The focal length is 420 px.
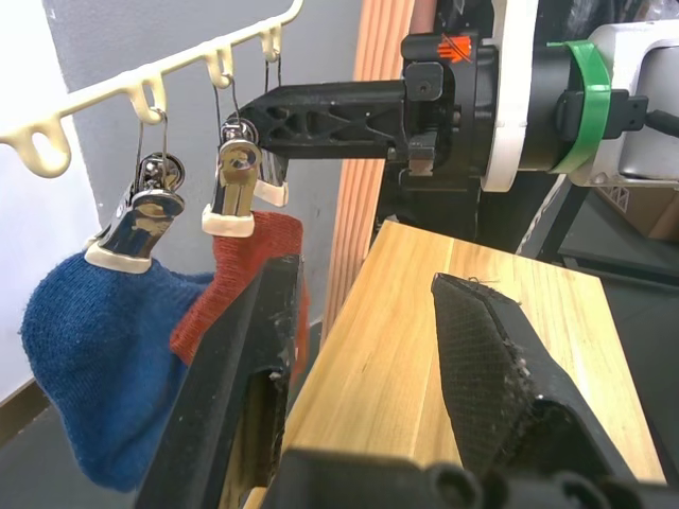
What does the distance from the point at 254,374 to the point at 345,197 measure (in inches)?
20.57

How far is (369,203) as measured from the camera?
561 mm

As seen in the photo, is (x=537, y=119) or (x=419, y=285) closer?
(x=537, y=119)

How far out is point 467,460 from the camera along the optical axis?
0.250 ft

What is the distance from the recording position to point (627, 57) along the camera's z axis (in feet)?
0.459

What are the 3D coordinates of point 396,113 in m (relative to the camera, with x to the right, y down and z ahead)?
(0.021, -0.050, 0.146)

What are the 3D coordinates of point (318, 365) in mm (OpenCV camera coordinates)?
(-17, 104, 396)

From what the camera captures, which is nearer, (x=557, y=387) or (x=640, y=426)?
(x=557, y=387)

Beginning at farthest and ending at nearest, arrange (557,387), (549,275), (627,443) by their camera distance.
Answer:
1. (549,275)
2. (627,443)
3. (557,387)

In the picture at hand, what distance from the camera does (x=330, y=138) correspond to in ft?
0.512

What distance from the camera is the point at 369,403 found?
14.22 inches

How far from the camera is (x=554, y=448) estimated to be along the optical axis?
0.062 m

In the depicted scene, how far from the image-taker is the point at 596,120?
0.140 m

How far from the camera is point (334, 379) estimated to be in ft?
1.255

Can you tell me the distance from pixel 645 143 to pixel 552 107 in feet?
0.133

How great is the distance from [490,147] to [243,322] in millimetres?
119

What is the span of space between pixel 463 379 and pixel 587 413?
2.5 cm

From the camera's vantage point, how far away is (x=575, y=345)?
401mm

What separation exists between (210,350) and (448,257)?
0.481 meters

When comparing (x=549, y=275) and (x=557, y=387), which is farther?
(x=549, y=275)

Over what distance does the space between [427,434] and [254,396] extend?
31.3 cm

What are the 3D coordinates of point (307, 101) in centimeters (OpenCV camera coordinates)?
(-1.0, -5.6, 15.0)

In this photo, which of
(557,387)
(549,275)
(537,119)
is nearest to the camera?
(557,387)
